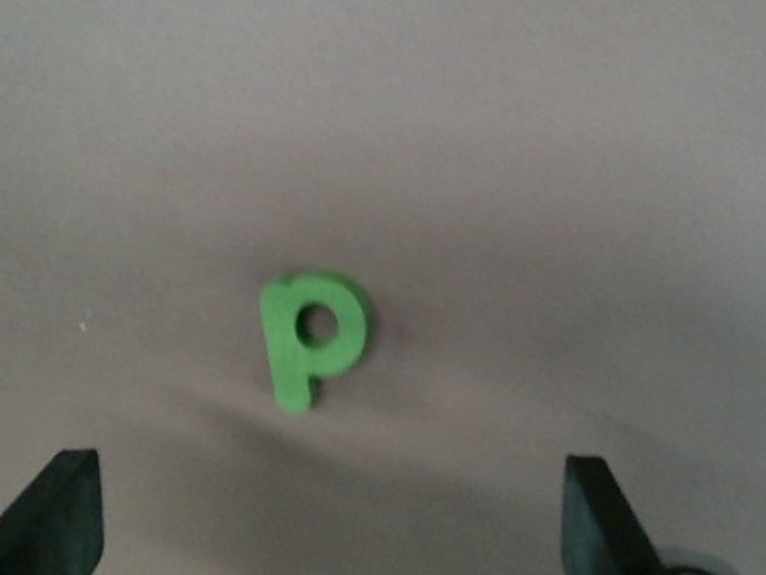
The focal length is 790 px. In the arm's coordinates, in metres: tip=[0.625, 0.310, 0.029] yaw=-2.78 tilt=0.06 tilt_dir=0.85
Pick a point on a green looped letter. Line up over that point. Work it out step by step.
Green looped letter: at (301, 358)
Where the gripper would land: (353, 409)
Gap right in the picture ≈ -0.011 m
Gap up in the picture ≈ 0.017 m
Picture right, in the arm's axes = (cos(yaw), sin(yaw)) = (cos(-2.78), sin(-2.78)) = (-0.935, -0.354)
Picture up, in the arm's axes = (-sin(yaw), cos(yaw)) = (0.354, -0.935)
Move = gap right * picture right + gap up * picture up = -0.011 * (-0.935, -0.354) + 0.017 * (0.354, -0.935) = (0.016, -0.012) m
Target = tip + move = (0.625, 0.310) + (0.016, -0.012) = (0.641, 0.298) m
Distance to move = sqrt(0.016^2 + (-0.012)^2) = 0.02000 m
Lined up already (within 0.02 m)? 0.02000 >= 0.02, so no
